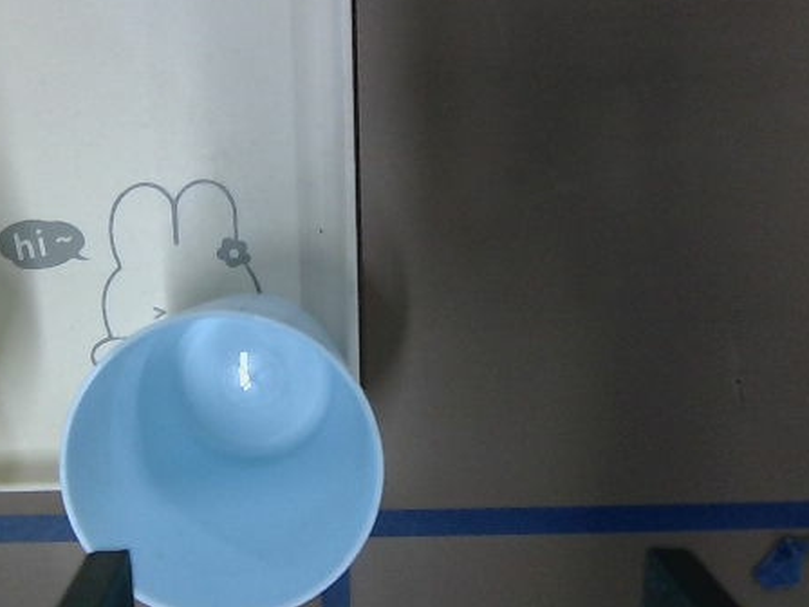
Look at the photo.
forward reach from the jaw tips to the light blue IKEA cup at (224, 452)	3.3 inches
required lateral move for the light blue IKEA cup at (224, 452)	left
